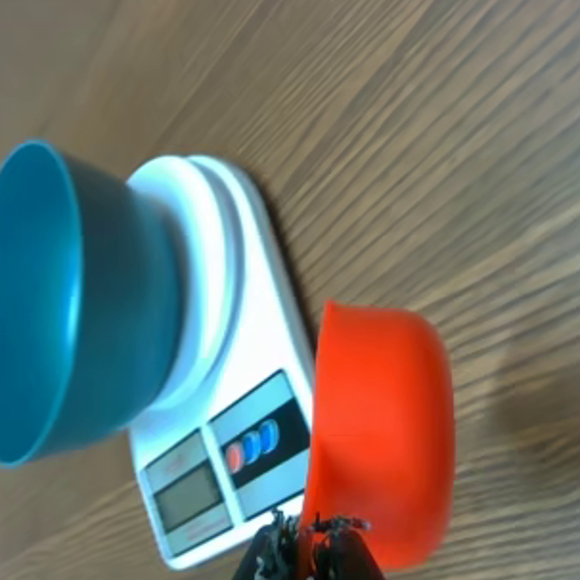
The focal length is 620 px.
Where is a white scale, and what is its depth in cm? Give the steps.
Position in the image: (219, 433)
Endpoints: (218, 161), (221, 552)
Apparent size = sqrt((221 - 218)^2 + (552 - 161)^2) = 391 px
Physical size ≈ 20.7 cm
Depth = focal length * physical size / apparent size = 620 * 20.7 / 391 = 32.8 cm
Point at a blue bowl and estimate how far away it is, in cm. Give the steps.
Position in the image: (111, 312)
Endpoints: (59, 451), (83, 163)
Apparent size = sqrt((83 - 59)^2 + (451 - 163)^2) = 289 px
Physical size ≈ 13.6 cm
Depth = focal length * physical size / apparent size = 620 * 13.6 / 289 = 29.2 cm
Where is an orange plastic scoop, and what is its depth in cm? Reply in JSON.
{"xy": [379, 479], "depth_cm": 12.4}
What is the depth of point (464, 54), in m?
0.259
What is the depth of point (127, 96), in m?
0.473
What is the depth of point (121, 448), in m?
0.434
